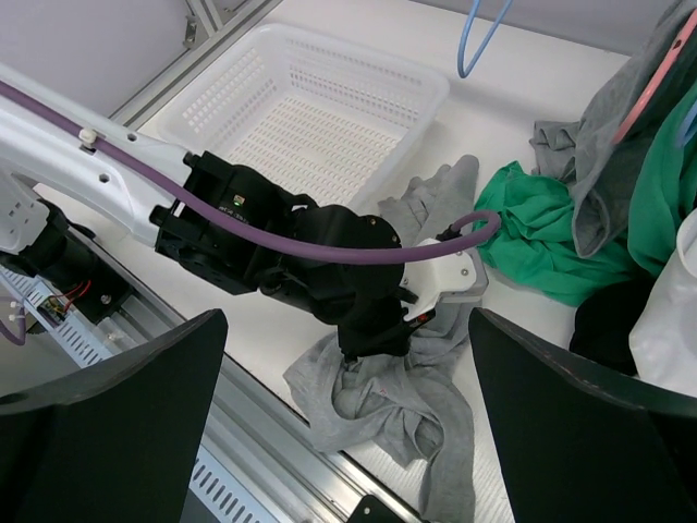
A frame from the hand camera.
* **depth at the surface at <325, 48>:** 62.6 centimeters
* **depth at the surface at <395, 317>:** 36.9 centimeters
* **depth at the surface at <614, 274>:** 44.9 centimeters
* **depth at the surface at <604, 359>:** 39.8 centimeters
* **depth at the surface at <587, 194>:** 38.8 centimeters
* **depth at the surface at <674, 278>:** 29.0 centimeters
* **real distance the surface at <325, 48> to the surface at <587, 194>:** 43.3 centimeters
